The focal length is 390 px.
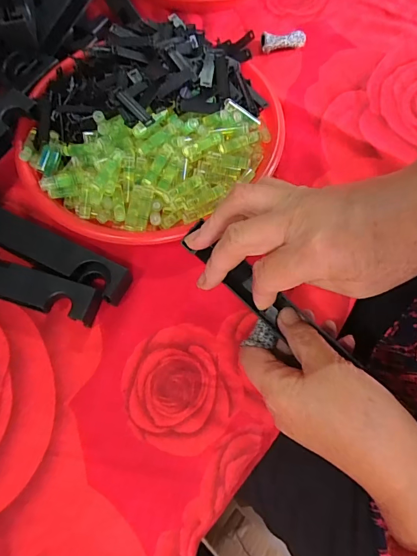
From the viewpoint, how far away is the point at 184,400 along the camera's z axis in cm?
30.5

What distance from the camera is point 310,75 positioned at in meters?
0.432

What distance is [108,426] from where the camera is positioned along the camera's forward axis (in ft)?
0.986

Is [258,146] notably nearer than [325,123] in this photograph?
Yes

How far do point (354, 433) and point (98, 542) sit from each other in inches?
7.91

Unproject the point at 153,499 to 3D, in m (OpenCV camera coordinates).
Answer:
(-0.040, 0.161, 0.281)

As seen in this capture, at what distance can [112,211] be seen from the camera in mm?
340

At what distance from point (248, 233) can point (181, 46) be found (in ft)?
0.793

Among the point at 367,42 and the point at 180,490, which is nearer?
the point at 180,490

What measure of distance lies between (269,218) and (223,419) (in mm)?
163

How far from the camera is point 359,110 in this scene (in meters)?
0.414

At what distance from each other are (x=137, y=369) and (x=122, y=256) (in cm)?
10.2

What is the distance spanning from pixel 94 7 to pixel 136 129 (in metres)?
0.262

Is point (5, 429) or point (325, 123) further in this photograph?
point (325, 123)

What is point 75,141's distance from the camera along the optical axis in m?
0.353

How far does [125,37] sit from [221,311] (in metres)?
0.272

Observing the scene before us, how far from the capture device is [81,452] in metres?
0.295

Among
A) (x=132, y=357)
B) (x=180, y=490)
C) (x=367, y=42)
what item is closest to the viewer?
(x=180, y=490)

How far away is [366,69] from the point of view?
0.437m

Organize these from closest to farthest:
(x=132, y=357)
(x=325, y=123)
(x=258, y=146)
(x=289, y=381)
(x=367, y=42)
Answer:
(x=289, y=381)
(x=132, y=357)
(x=258, y=146)
(x=325, y=123)
(x=367, y=42)

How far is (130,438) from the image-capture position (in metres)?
0.297

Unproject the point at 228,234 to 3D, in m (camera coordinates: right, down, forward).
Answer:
(0.012, -0.027, 0.237)

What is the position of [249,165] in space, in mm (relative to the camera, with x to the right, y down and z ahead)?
(38, -103, 355)
